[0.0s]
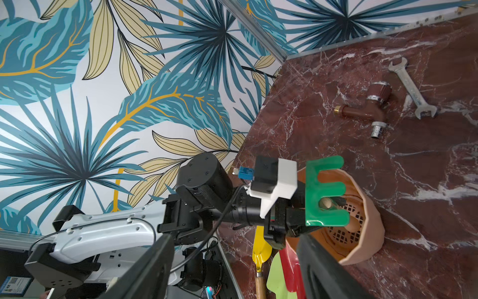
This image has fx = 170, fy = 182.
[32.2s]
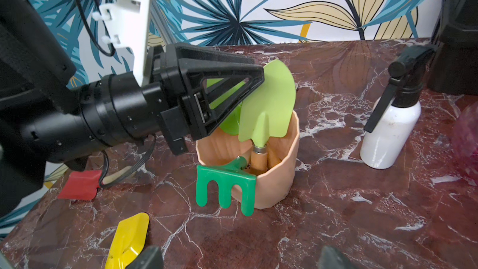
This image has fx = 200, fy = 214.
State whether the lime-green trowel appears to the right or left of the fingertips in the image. Right.
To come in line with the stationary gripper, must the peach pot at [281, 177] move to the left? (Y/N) Y.
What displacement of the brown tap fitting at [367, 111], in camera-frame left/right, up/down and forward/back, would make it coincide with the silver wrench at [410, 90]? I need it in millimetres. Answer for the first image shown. Right: 58 mm, up: 30 mm, back: 31 mm.
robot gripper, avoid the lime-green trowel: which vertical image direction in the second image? Down.
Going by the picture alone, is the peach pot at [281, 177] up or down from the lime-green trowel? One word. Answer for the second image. Down.
